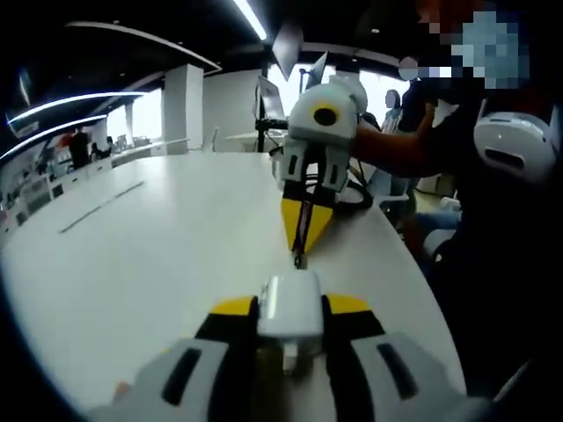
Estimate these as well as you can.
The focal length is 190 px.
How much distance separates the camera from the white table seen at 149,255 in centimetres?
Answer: 16.0 centimetres
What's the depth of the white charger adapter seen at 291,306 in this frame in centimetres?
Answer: 9.2 centimetres
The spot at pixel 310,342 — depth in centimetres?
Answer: 7.7 centimetres
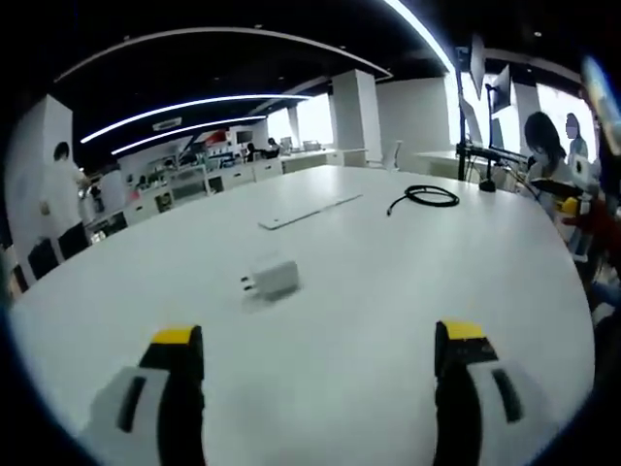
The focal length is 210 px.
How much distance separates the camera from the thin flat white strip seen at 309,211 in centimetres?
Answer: 46.5 centimetres
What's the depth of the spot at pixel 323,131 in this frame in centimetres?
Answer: 554.5 centimetres
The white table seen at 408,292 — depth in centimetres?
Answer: 19.6 centimetres
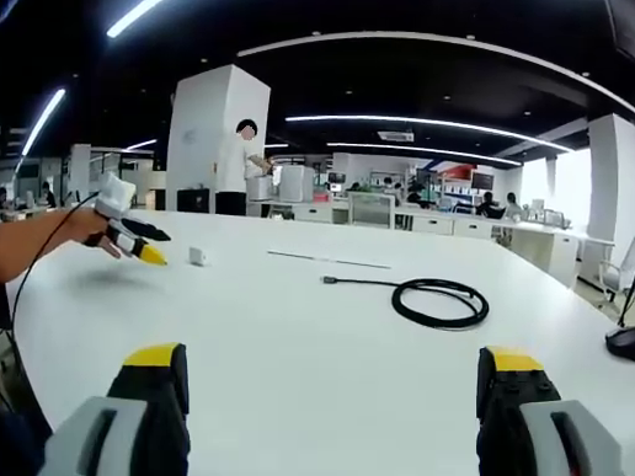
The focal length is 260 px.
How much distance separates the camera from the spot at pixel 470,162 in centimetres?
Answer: 514.0 centimetres
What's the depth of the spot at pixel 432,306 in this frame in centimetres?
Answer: 35.5 centimetres
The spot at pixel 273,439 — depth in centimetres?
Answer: 13.5 centimetres
